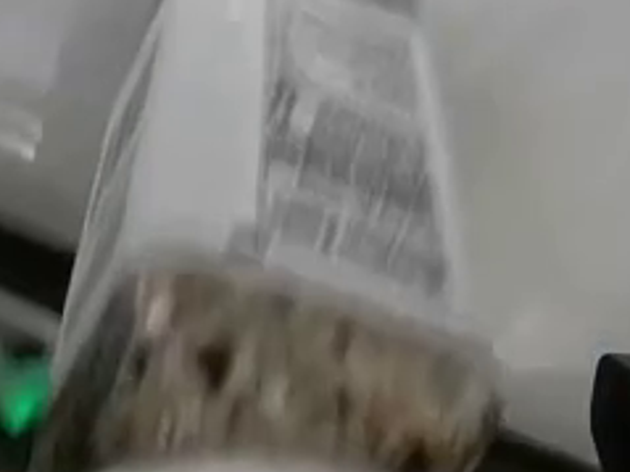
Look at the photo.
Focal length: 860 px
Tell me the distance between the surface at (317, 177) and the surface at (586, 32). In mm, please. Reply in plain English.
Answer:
Measured point to point, the surface at (317, 177) and the surface at (586, 32) are 85 millimeters apart.
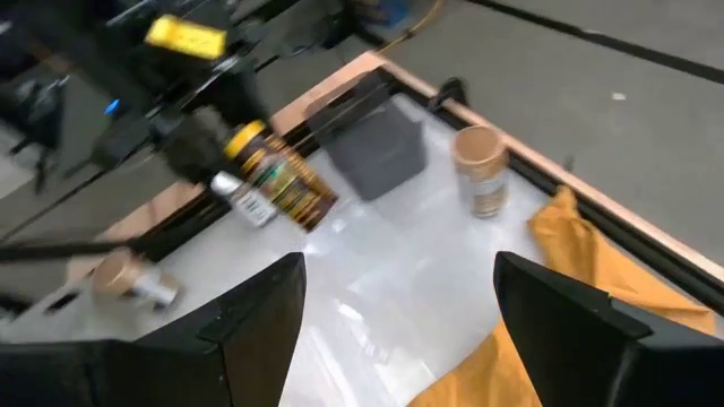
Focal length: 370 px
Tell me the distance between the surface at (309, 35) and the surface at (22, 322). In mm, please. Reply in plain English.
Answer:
Measured point to point, the surface at (309, 35) and the surface at (22, 322) are 2538 millimeters apart.
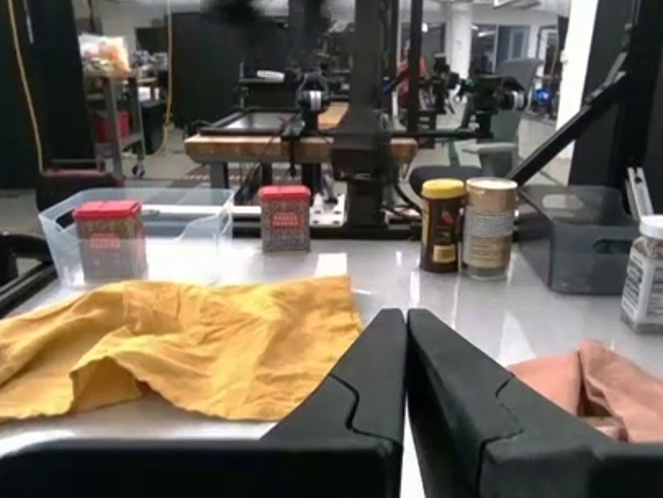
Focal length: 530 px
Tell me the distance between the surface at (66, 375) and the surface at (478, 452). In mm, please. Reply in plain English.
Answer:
Measured point to point, the surface at (66, 375) and the surface at (478, 452) are 440 millimeters apart.
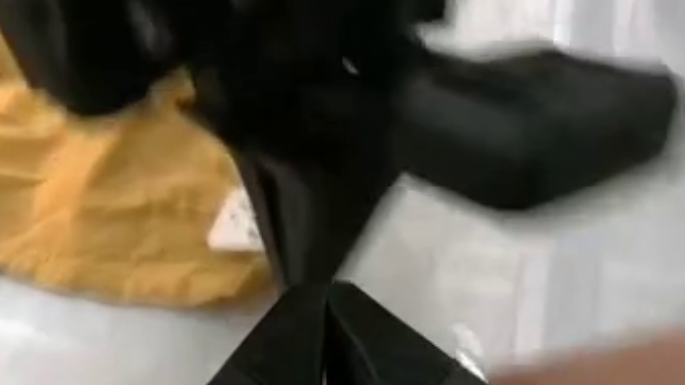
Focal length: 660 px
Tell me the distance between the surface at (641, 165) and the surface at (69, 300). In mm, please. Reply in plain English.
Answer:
Measured point to point, the surface at (641, 165) and the surface at (69, 300) are 240 millimeters apart.
